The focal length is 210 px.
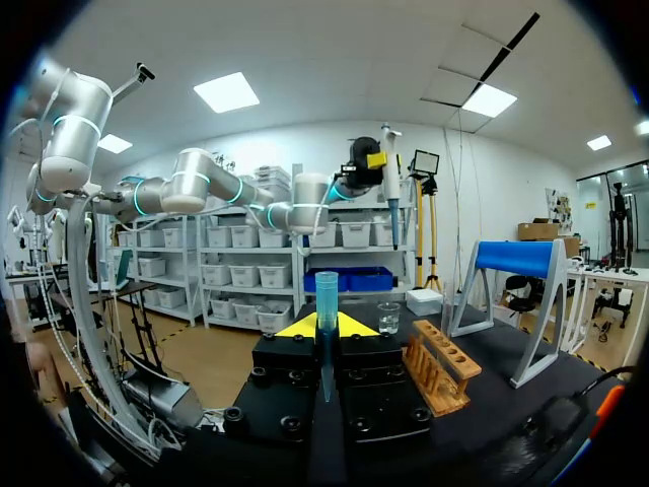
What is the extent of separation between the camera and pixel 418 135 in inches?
100.61

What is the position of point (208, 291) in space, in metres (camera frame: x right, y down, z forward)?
(-1.518, 0.691, 2.330)

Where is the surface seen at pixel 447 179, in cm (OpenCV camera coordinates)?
(161.5, -78.5, 252.0)

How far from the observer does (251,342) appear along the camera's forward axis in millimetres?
1873

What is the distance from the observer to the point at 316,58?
1432 millimetres

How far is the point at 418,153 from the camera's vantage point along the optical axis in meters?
1.705

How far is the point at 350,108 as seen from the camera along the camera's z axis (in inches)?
90.90

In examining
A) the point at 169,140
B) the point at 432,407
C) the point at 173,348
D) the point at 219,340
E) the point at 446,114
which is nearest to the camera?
the point at 432,407

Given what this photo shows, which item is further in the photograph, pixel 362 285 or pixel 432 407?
pixel 362 285

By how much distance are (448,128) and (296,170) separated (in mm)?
2360

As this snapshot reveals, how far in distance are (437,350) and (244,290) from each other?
2082mm

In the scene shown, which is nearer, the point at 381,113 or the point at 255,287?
the point at 255,287

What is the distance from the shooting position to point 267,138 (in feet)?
8.706

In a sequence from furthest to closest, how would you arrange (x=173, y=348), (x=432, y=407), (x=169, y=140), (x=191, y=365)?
(x=169, y=140)
(x=173, y=348)
(x=191, y=365)
(x=432, y=407)

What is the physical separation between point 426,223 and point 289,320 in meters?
1.974

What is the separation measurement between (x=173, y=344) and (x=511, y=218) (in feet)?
15.631

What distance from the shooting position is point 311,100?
214.5 centimetres

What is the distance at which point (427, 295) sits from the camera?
71.8cm

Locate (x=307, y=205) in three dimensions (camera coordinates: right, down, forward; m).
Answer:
(-0.057, -0.084, 0.568)

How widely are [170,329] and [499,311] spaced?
3804 millimetres

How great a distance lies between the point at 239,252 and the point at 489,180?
3.534m

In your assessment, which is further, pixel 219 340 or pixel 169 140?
pixel 169 140

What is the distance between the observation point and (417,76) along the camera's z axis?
157.7 cm
